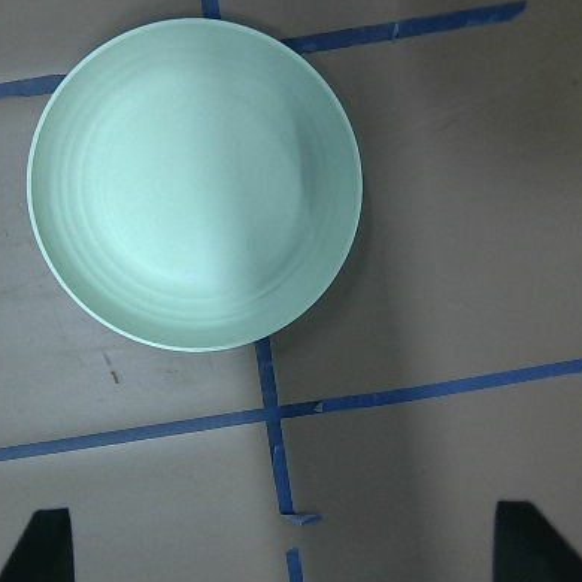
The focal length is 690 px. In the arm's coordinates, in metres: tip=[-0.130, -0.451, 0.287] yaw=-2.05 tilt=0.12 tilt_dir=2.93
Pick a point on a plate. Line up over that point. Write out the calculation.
Plate: pixel (193, 184)
Where the gripper would land: (232, 264)
Offset right in the image: about -0.024 m
Offset up in the image: about 0.053 m
Image right, in the arm's axes = (cos(yaw), sin(yaw)) = (cos(-2.05), sin(-2.05)) = (-0.461, -0.887)
Image up, in the arm's axes = (-sin(yaw), cos(yaw)) = (0.887, -0.461)
Move = offset right * image right + offset up * image up = -0.024 * (-0.461, -0.887) + 0.053 * (0.887, -0.461) = (0.058, -0.003) m
New position = tip + move = (-0.130, -0.451) + (0.058, -0.003) = (-0.072, -0.454) m
Distance to move = sqrt(0.058^2 + (-0.003)^2) = 0.058 m
Lined up already (within 0.02 m)? 0.058 >= 0.02, so no
